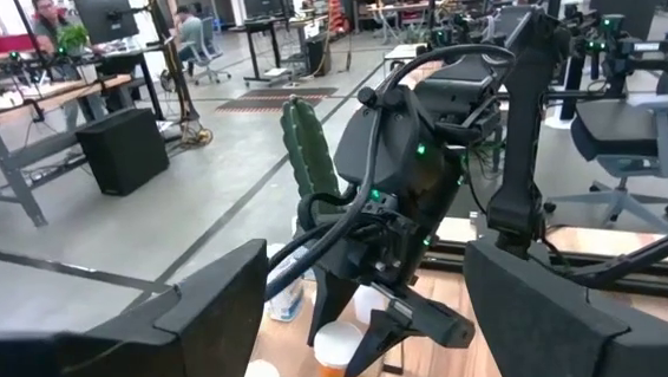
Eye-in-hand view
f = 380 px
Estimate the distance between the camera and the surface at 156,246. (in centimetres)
246
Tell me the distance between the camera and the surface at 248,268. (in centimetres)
9
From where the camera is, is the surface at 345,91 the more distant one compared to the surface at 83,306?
Yes.
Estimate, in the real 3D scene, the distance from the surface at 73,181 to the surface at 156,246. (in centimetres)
169
